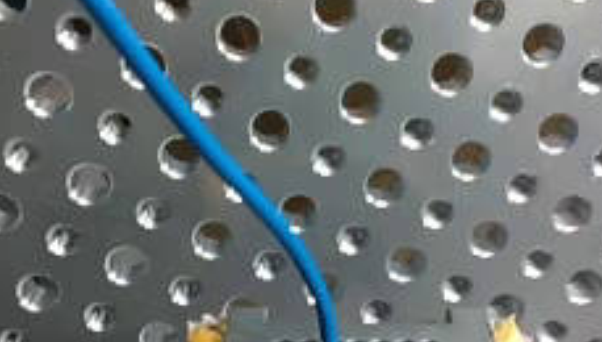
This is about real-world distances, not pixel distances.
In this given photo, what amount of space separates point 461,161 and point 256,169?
4.7cm

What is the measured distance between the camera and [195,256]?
178mm

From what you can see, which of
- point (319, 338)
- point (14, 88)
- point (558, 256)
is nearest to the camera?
point (319, 338)

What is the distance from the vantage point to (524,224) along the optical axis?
0.597 feet

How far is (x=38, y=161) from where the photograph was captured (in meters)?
0.169

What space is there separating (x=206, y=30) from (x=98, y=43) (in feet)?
0.070

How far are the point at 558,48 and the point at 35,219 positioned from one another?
0.118 metres

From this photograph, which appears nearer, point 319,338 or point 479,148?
point 319,338

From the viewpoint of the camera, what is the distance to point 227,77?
0.166 m

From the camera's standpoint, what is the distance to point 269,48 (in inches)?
6.50

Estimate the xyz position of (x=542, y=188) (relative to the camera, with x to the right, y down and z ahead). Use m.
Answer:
(0.055, 0.004, 0.179)

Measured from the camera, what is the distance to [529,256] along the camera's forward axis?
18.8cm

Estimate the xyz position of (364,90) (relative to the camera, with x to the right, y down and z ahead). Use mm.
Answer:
(14, -18, 176)

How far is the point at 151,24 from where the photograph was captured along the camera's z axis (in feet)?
0.533

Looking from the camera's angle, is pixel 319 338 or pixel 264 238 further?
pixel 264 238

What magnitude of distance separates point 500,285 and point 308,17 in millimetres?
78

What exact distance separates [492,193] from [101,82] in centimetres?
8.8

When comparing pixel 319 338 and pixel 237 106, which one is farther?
pixel 237 106

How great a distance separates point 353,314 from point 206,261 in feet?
0.122

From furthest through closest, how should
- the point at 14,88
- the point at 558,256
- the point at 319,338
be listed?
the point at 558,256
the point at 14,88
the point at 319,338

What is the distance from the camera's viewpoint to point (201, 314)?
0.598ft

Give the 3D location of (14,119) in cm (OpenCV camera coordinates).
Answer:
(-5.8, -1.0, 16.6)

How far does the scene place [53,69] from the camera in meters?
0.164
